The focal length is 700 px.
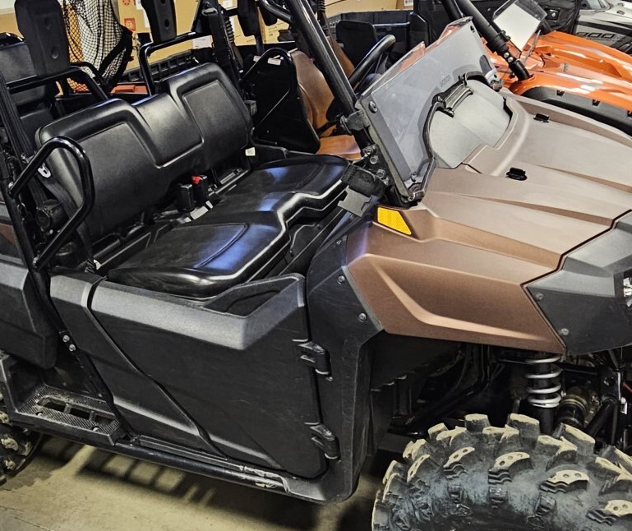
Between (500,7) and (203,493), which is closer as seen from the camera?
(203,493)

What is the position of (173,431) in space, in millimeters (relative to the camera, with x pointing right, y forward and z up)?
(-432, 2109, -502)

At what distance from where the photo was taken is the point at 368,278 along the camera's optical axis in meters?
1.58

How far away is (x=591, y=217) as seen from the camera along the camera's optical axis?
1622 mm

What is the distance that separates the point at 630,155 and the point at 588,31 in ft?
11.7

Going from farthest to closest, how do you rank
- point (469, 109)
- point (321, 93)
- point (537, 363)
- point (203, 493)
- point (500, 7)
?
point (500, 7)
point (321, 93)
point (203, 493)
point (469, 109)
point (537, 363)

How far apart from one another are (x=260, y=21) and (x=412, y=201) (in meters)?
2.34

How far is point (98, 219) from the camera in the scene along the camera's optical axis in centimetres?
210

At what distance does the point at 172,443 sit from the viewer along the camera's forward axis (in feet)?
7.08

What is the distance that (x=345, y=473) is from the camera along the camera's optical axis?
1871 millimetres

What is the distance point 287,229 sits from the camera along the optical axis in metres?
2.25

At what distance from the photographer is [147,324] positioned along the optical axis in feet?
6.16

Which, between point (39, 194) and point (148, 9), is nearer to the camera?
point (39, 194)

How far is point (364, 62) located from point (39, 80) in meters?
1.26

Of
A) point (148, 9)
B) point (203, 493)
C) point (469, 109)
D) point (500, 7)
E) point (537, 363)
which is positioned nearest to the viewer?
point (537, 363)

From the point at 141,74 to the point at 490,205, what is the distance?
1935mm

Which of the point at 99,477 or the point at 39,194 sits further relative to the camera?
the point at 99,477

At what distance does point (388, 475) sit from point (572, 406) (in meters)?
0.51

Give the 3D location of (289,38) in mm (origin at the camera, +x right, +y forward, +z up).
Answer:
(-155, 3980, 1300)

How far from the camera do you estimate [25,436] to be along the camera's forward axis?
96.7 inches

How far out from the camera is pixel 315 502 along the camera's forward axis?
6.85ft

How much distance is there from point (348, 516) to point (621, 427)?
915mm

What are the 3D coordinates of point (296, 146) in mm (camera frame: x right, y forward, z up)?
(-103, 3470, 589)
